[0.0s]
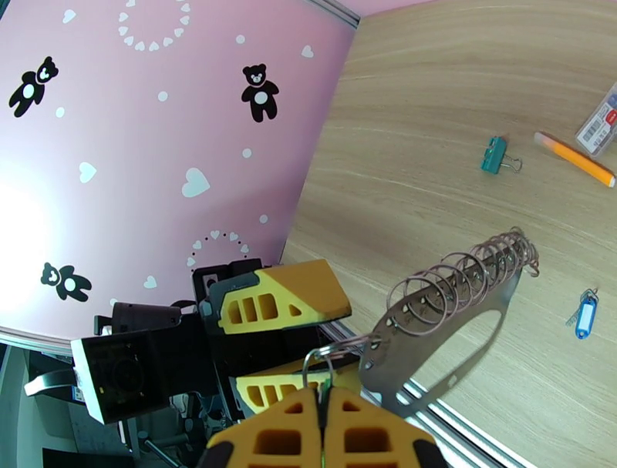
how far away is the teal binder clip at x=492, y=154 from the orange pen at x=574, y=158 125 mm
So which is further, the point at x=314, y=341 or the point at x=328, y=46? the point at x=328, y=46
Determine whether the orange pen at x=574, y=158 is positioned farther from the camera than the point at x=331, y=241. no
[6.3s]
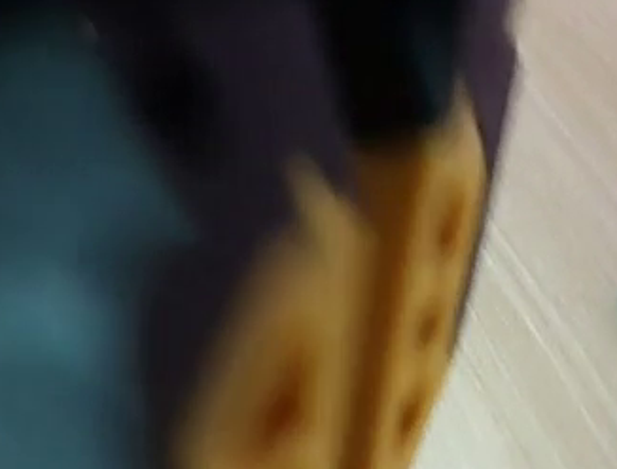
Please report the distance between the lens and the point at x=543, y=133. 464 mm
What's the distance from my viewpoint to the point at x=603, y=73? 492 mm
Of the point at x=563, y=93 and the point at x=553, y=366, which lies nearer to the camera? the point at x=553, y=366
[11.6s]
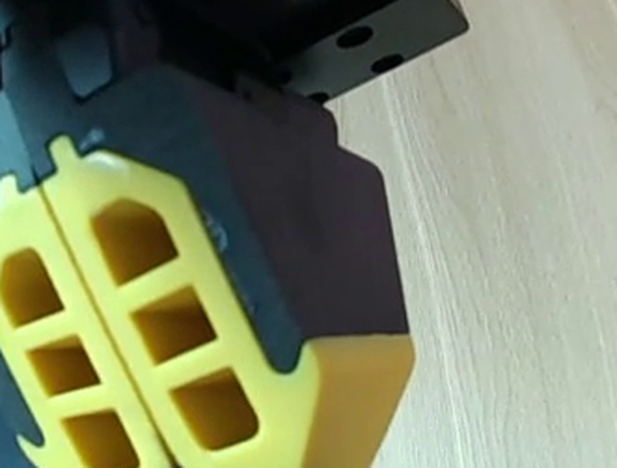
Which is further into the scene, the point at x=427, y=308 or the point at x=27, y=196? the point at x=427, y=308
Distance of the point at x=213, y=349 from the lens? 95 mm
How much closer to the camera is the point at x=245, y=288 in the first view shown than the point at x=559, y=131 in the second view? 327 mm
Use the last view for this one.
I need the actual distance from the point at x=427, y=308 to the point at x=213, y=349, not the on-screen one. 387 mm
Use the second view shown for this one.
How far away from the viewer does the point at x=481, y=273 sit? 412 mm
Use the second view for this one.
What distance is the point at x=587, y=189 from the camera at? 436 mm
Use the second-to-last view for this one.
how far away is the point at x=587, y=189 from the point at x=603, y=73 105 mm
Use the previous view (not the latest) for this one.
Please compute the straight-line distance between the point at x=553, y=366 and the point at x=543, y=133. 156 mm
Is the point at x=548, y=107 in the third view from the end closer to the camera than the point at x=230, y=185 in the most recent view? no
